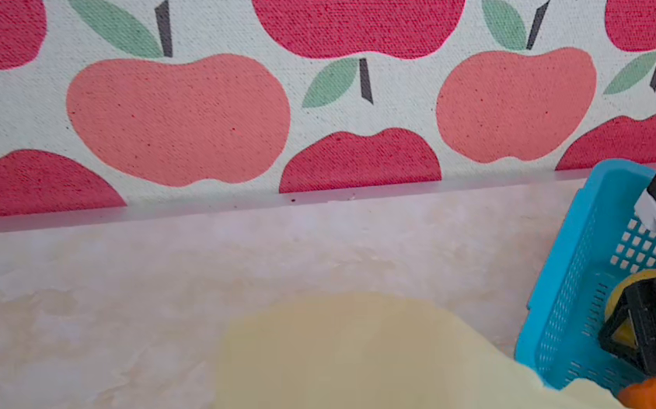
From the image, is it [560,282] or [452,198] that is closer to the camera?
[560,282]

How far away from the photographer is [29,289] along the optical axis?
508mm

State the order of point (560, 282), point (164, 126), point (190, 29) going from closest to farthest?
point (560, 282), point (190, 29), point (164, 126)

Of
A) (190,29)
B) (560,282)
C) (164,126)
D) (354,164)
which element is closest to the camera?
(560,282)

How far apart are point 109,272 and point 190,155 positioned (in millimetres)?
132

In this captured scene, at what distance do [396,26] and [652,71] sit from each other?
1.004 feet

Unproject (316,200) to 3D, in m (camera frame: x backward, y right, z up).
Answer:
(-0.595, -0.007, 0.001)

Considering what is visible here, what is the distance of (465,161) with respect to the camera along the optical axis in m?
0.612

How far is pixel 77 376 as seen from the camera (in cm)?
44.4

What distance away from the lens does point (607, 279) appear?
1.567 ft

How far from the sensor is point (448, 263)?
507 millimetres

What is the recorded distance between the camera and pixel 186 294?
49.6 centimetres

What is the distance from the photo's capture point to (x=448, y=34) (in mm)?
522

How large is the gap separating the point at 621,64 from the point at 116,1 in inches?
19.10

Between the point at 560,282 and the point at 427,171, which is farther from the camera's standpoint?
the point at 427,171

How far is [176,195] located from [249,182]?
0.075m

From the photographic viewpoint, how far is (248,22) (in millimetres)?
502

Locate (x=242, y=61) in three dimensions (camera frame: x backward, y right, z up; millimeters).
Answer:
(-523, -68, 114)

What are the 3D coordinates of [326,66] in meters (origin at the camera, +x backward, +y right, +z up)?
(-0.532, 0.004, 0.118)

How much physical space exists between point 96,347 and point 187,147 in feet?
0.652

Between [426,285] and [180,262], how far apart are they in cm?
22.7

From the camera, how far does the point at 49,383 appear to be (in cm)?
44.3

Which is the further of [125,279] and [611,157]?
[611,157]
